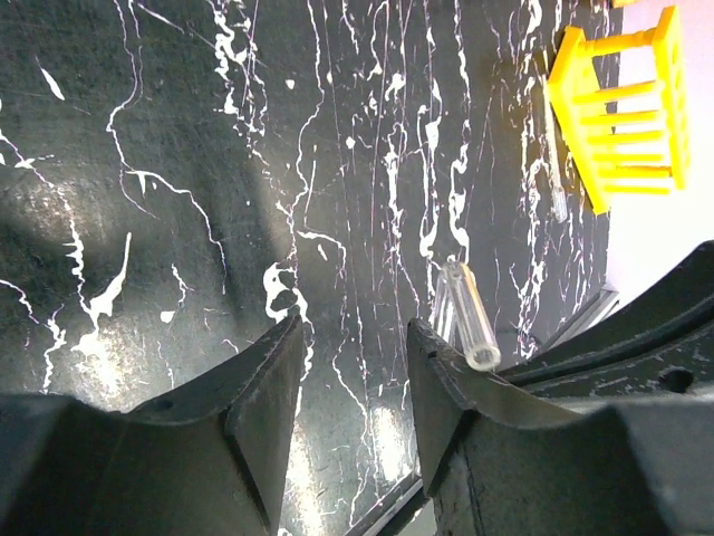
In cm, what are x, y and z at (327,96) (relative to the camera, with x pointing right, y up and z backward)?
(-1.7, 9.4, -23.2)

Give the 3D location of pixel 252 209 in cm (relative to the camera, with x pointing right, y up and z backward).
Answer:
(-5.1, 3.0, -21.1)

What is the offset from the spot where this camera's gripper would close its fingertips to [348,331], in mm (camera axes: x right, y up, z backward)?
(-4, -17, -122)

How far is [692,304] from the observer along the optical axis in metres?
0.144

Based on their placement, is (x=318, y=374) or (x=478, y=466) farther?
(x=318, y=374)

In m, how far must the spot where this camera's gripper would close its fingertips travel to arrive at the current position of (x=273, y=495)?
0.059

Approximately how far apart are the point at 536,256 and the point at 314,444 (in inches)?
12.33

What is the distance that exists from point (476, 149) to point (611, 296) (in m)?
0.510

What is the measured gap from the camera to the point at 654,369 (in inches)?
5.37

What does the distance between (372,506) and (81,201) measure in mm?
277

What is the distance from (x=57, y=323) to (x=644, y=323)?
0.211 meters

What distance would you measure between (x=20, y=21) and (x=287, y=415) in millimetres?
152

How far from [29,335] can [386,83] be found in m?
0.221

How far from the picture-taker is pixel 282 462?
0.119 metres

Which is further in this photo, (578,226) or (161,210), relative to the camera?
(578,226)

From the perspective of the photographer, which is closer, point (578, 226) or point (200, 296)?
point (200, 296)

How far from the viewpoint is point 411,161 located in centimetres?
28.9

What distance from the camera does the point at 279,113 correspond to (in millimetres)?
213

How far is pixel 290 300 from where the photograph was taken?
0.235 metres

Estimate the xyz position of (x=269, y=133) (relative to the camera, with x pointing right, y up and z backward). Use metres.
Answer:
(-0.043, 0.067, -0.210)

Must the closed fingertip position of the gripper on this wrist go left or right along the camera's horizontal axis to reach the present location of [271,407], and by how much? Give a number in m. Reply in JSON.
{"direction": "left", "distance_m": 0.018}

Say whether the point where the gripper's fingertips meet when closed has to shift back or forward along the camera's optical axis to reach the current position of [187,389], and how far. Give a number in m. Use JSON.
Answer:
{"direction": "back", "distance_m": 0.064}

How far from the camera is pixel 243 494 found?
0.258 feet

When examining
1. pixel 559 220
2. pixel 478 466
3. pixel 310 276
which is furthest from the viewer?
pixel 559 220

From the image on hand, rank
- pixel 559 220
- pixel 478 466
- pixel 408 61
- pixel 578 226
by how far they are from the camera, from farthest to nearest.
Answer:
pixel 578 226, pixel 559 220, pixel 408 61, pixel 478 466

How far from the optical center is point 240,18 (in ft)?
0.628

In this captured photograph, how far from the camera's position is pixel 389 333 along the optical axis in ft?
0.987
